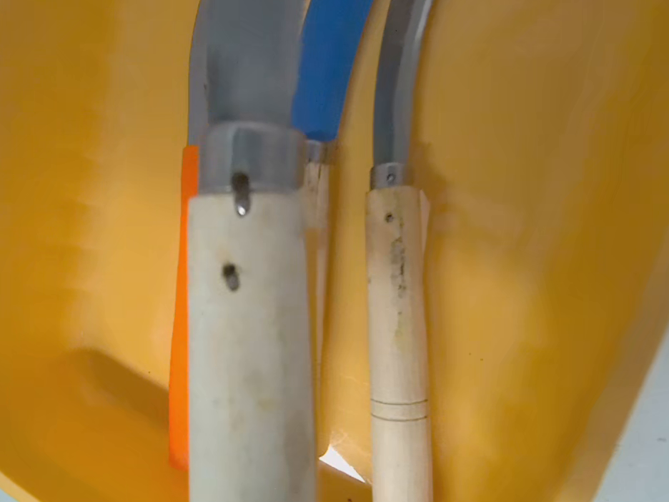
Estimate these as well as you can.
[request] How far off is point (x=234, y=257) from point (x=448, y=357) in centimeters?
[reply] 14.5 cm
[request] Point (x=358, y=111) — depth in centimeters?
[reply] 20.6 cm
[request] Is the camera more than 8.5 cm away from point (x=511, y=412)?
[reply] yes
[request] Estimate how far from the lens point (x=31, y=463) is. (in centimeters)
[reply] 19.1 cm
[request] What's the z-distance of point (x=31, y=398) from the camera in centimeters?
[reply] 21.7 cm
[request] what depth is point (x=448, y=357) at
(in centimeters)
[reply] 19.7 cm
